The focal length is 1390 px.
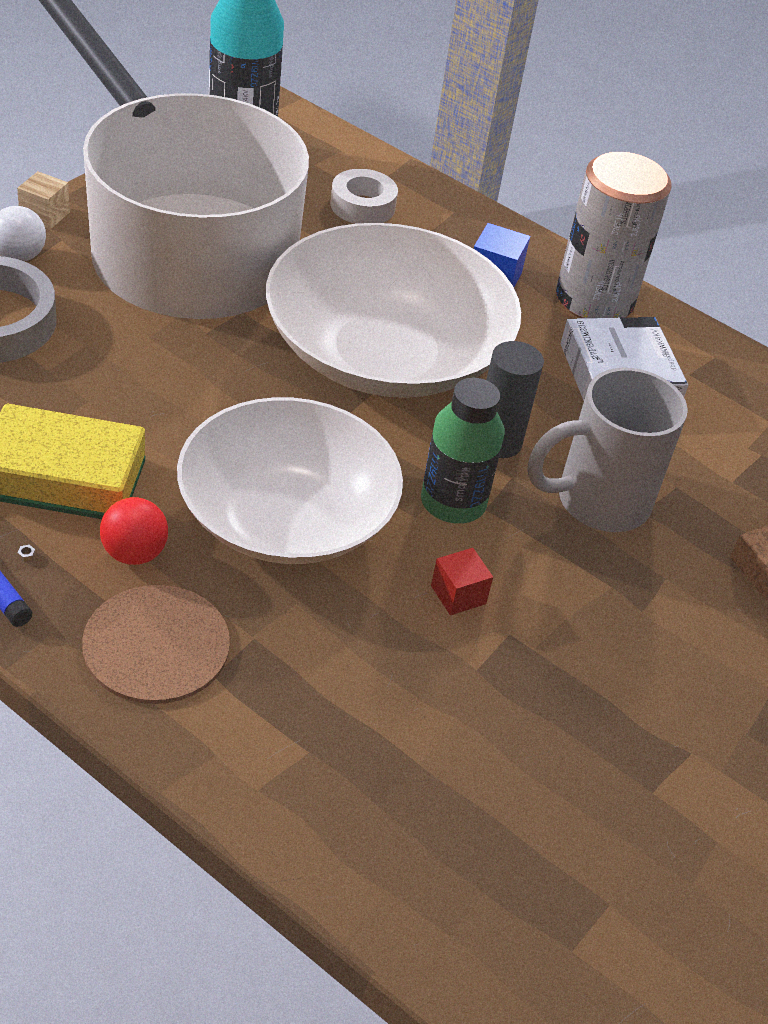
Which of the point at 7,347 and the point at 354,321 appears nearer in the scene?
the point at 7,347

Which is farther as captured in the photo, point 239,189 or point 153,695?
point 239,189

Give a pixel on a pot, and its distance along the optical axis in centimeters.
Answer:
(185,176), 116.5 centimeters

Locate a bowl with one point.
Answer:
(289, 479)

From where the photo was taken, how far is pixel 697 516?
3.231 ft

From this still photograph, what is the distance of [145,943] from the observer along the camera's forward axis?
5.533 ft

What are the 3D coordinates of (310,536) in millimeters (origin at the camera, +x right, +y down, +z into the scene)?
(-49, 16, 923)

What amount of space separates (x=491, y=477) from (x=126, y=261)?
1.090 ft

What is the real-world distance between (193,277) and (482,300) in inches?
8.79

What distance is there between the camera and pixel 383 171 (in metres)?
1.24

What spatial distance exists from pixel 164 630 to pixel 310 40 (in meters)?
2.68

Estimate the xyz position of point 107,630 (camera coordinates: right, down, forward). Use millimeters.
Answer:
(-169, 72, 851)

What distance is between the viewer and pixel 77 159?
9.232 ft

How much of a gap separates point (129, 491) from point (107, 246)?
233 millimetres

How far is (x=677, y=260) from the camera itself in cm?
281.2

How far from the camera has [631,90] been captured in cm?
327.2

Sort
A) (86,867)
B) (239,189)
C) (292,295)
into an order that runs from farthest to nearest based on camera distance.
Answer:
(86,867), (239,189), (292,295)

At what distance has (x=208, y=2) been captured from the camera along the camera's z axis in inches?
131.08

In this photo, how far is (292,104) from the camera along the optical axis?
1303mm
